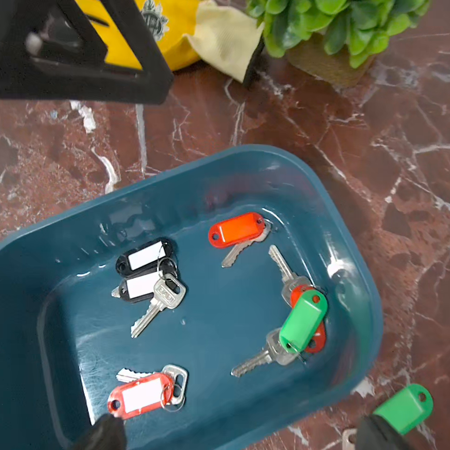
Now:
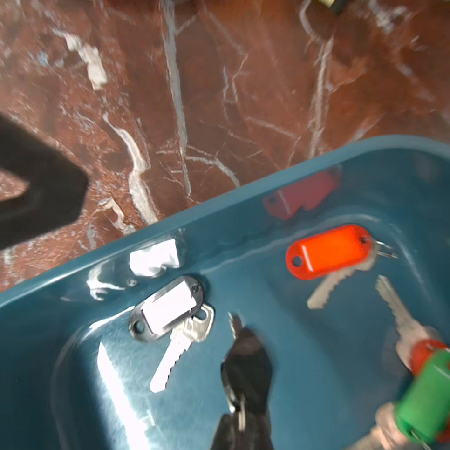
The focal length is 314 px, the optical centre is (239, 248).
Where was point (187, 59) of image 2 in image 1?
[150, 114]
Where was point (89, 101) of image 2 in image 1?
[82, 140]
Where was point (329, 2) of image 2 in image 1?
[241, 80]
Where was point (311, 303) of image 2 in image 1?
[223, 263]
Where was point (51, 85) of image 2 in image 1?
[57, 130]
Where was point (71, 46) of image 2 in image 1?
[73, 107]
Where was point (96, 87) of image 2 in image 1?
[88, 131]
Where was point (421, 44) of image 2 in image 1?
[301, 105]
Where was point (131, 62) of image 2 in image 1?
[112, 116]
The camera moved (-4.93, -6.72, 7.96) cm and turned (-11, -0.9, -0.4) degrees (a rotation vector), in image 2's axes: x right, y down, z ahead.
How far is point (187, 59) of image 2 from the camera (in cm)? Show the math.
Same point in image 1: (150, 114)
Lens distortion: small, but non-square pixels can throw off triangulation
Depth by eye ≈ 20.8 cm
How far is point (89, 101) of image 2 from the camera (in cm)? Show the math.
Same point in image 1: (82, 140)
Lens distortion: small, but non-square pixels can throw off triangulation
Depth by eye ≈ 20.8 cm
